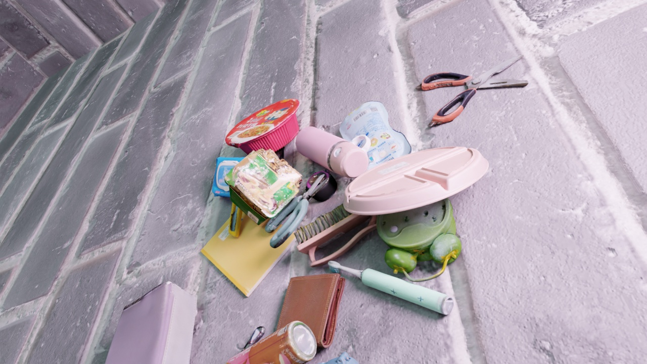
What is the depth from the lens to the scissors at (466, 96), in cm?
88.5
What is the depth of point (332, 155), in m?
0.872
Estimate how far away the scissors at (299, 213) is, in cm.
82.7
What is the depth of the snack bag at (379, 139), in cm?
90.6
